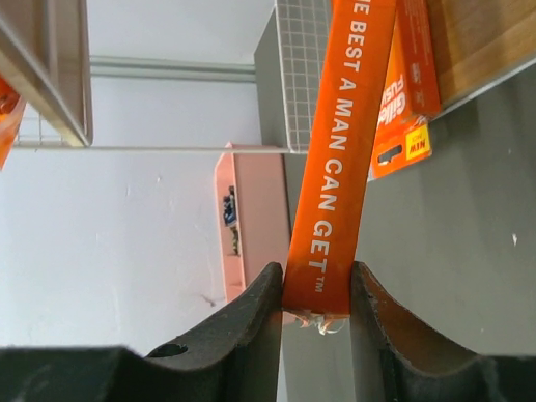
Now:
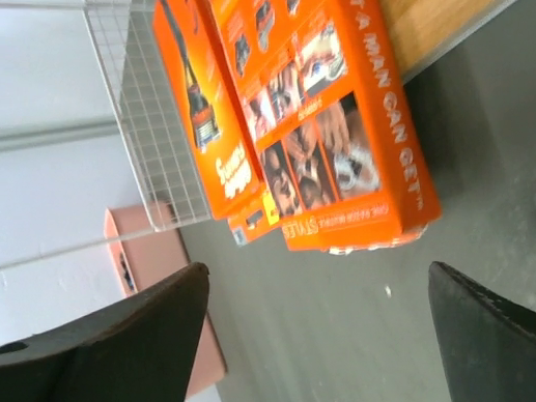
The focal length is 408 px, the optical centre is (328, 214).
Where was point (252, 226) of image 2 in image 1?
[384, 162]
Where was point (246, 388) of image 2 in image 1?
[315, 335]
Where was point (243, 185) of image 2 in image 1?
[392, 117]
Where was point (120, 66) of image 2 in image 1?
[267, 18]
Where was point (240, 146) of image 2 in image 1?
[399, 79]
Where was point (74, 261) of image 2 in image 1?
[184, 188]
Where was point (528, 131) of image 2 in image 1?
out of view
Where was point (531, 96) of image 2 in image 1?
out of view
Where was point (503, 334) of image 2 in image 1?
on the gripper
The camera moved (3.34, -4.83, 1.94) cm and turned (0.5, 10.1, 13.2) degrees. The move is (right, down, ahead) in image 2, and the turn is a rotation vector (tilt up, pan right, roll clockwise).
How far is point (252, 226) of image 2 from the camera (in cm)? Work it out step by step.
Match in image 1: (384, 162)
Lens distortion: small
Corrected for the turn = (384, 162) rotated by (-0.5, -10.1, -13.2) degrees = (300, 163)
Shift in y = 163 - 226 = -63 px
Pixels from centre = 163 - 214 = -51 px
Depth = (focal length * move down - pixels from centre * move ahead) / shift = (408 * (-4.83) - (-51) * 1.94) / (-63) = (-1970.64 - (-98.94)) / (-63) = -1871.7 / (-63) = 29.7 cm
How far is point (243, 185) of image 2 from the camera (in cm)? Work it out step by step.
Match in image 1: (392, 117)
Lens distortion: small
Corrected for the turn = (392, 117) rotated by (-0.5, -10.1, -13.2) degrees = (297, 118)
Shift in y = 118 - 185 = -67 px
Pixels from centre = 118 - 214 = -96 px
Depth = (focal length * move down - pixels from centre * move ahead) / shift = (408 * (-4.83) - (-96) * 1.94) / (-67) = (-1970.64 - (-186.24)) / (-67) = -1784.4 / (-67) = 26.6 cm
